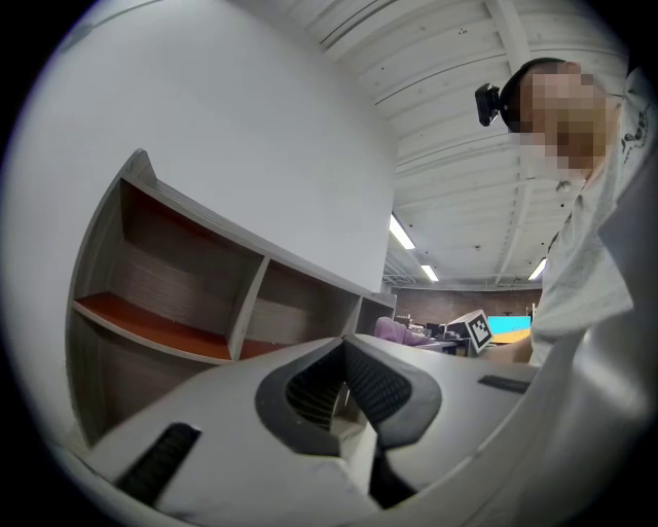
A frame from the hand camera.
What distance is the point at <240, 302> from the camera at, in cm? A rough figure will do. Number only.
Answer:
29
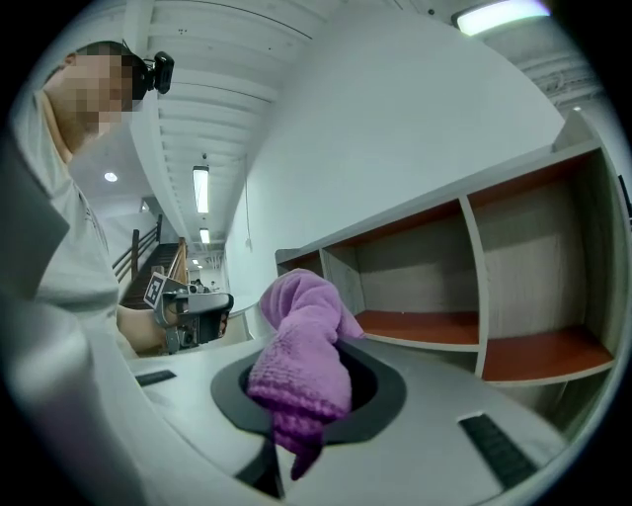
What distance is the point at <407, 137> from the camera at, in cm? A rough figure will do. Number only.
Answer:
29
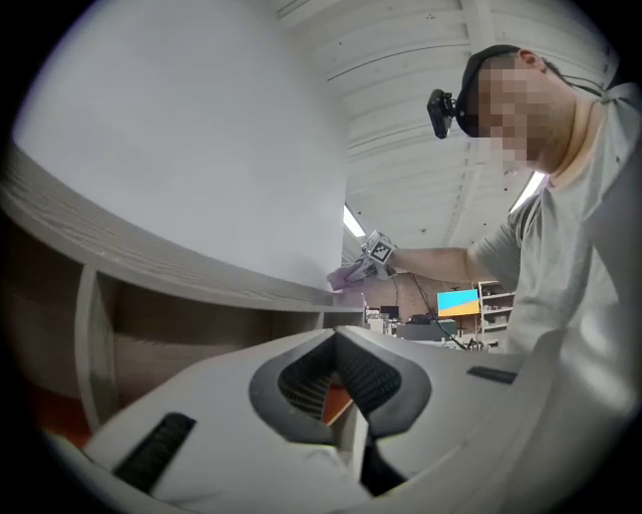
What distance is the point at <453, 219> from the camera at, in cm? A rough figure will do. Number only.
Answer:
235
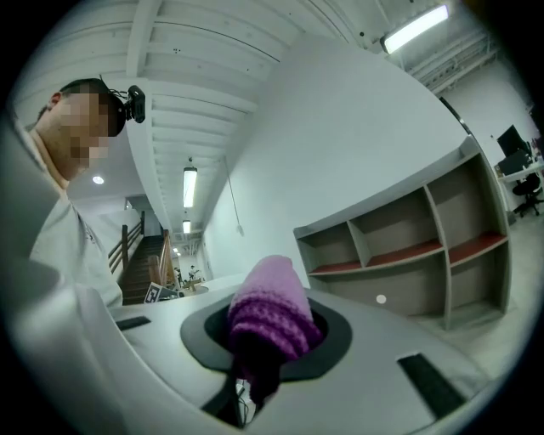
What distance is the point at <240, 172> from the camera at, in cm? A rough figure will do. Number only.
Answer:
148
